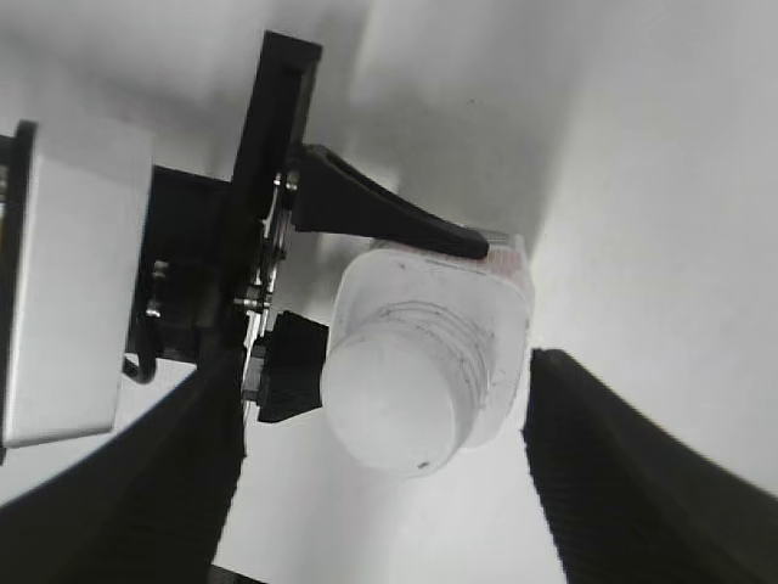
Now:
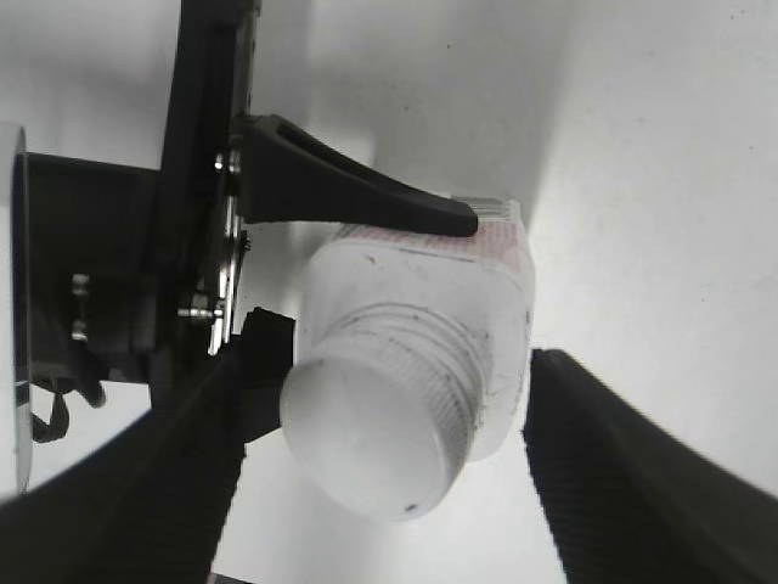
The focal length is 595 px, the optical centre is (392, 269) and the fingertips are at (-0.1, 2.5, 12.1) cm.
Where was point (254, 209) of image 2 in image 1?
[304, 220]
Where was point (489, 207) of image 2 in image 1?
[497, 238]
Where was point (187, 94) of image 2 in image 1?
[259, 121]
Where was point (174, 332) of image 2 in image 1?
[225, 319]
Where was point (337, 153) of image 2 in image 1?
[372, 181]
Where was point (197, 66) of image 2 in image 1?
[269, 99]
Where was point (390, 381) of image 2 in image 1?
[418, 356]
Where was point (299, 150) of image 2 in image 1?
[345, 174]
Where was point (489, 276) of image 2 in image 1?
[497, 288]
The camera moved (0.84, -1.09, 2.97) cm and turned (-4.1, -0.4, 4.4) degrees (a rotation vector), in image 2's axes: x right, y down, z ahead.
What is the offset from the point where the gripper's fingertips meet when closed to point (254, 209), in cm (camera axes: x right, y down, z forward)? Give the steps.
Match in image 1: (304, 220)
Lens distortion: small
Corrected for the turn = (304, 220) rotated by (4.1, 0.4, -4.4) degrees = (302, 184)
Shift in x = 302 - 254 = 48 px
Pixels from centre = 302 - 392 = -90 px
Depth = (focal length · move right - pixels from centre · move ahead) / shift = (595 · 0.84 - (-90) · 2.97) / 48 = (499.8 - (-267.3)) / 48 = 767.1 / 48 = 16.0 cm
Right of the camera = (x - centre x) · depth / focal length = (254 - 392) · 16.0 / 595 = -3.7 cm
Down from the camera = (y - centre y) · depth / focal length = (209 - 269) · 16.0 / 595 = -1.6 cm
Offset = (right, down, depth) - fingertips = (-3.7, -1.6, 16.0) - (-0.1, 2.5, 12.1) = (-3.6, -4.1, 3.9) cm
Would the fingertips close on that exact spot? no
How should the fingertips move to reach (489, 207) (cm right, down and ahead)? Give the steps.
Match in image 1: (497, 238)
Lens distortion: small
Corrected for the turn = (497, 238) rotated by (4.1, 0.4, -4.4) degrees = (498, 187)
Shift in y = 187 - 207 = -20 px
Pixels from centre = 187 - 269 = -82 px
Depth = (focal length · move down - pixels from centre · move ahead) / shift = (595 · (-1.09) - (-82) · 2.97) / (-20) = (-648.55 - (-243.54)) / (-20) = -405.01 / (-20) = 20.3 cm
Right of the camera = (x - centre x) · depth / focal length = (489 - 392) · 20.3 / 595 = 3.3 cm
Down from the camera = (y - centre y) · depth / focal length = (207 - 269) · 20.3 / 595 = -2.1 cm
Offset = (right, down, depth) - fingertips = (3.3, -2.1, 20.3) - (-0.1, 2.5, 12.1) = (3.4, -4.6, 8.2) cm
Would the fingertips close on that exact spot? no
